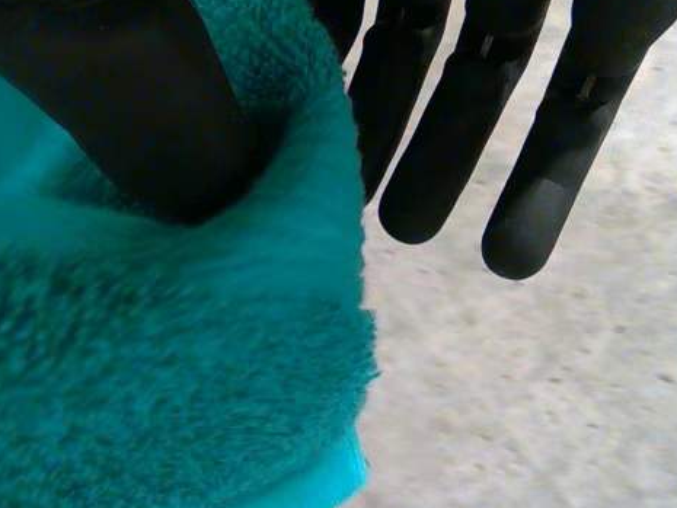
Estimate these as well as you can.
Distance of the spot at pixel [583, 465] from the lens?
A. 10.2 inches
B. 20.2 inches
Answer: B
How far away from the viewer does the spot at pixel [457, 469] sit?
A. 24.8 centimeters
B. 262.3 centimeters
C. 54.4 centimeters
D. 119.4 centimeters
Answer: C
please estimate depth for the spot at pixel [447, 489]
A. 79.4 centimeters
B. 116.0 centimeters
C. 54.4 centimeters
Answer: C
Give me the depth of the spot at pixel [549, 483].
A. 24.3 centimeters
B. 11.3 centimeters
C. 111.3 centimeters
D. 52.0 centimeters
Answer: D
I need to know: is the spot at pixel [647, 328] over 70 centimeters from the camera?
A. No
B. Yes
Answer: A
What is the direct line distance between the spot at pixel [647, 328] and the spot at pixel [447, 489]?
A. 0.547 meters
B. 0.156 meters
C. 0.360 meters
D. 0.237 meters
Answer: D
